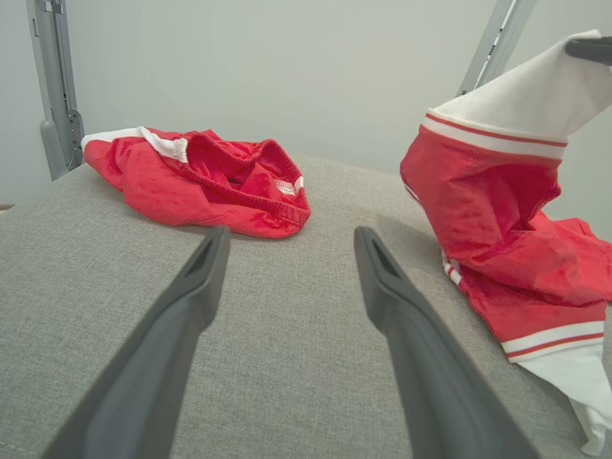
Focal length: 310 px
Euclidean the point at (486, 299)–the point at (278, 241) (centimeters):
19.4
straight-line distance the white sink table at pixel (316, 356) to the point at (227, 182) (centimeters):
Not in view.
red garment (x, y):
(486, 191)
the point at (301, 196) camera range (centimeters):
34.8
